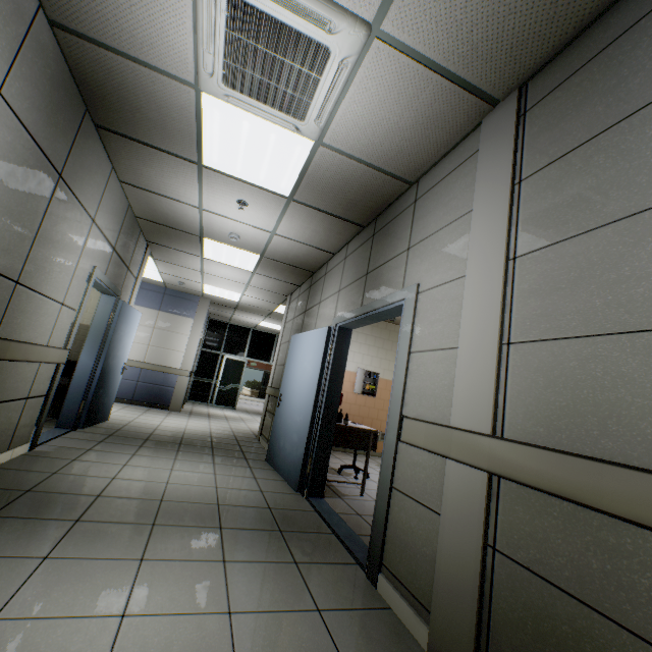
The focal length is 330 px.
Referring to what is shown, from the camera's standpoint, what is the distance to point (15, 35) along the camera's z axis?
2014 millimetres

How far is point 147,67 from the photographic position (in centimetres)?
245

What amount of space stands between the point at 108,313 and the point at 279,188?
3.49 metres

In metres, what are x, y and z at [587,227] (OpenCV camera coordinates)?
(1.18, -0.44, 1.47)

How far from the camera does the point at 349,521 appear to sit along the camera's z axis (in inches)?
130

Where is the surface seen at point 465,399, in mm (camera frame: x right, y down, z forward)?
(789, 419, 1849)

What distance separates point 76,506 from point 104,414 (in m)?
3.59

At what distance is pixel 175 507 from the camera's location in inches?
112

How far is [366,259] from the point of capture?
3838mm

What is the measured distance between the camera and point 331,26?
189cm

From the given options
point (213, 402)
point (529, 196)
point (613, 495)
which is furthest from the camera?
point (213, 402)

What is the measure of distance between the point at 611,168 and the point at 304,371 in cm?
375

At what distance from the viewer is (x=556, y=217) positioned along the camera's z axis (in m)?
1.63

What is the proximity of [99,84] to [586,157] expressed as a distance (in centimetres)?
349

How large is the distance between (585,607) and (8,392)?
165 inches

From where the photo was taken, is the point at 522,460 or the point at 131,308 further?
the point at 131,308

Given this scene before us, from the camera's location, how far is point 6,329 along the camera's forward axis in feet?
8.77

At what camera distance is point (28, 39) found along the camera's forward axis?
83.3 inches

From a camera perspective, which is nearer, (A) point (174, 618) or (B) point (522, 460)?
(B) point (522, 460)

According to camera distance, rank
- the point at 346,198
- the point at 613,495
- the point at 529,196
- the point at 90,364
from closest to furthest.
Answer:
the point at 613,495 → the point at 529,196 → the point at 346,198 → the point at 90,364

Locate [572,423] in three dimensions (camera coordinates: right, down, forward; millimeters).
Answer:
(1004, 397, 1330)

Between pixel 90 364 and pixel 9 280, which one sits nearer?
pixel 9 280

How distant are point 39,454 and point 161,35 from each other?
4098mm
